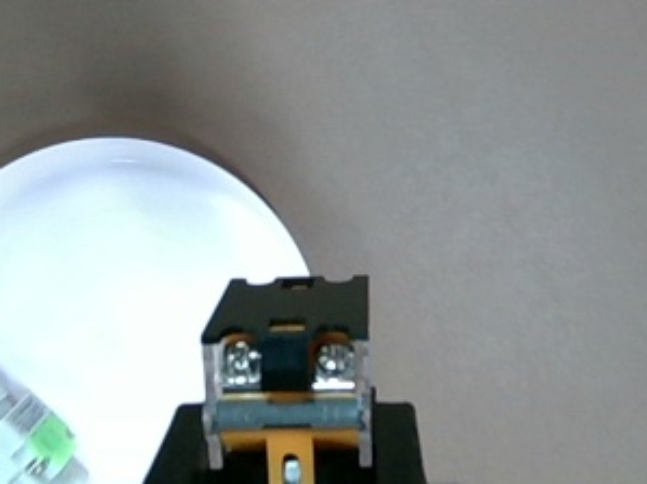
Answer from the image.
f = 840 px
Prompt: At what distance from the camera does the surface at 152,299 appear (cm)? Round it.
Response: 39 cm.

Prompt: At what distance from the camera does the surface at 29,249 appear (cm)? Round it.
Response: 39 cm.

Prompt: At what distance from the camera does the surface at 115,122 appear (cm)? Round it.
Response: 38 cm.

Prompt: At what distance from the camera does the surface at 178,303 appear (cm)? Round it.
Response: 39 cm.

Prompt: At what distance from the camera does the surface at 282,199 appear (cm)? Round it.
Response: 39 cm.

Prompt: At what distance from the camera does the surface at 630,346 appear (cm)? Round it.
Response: 40 cm.

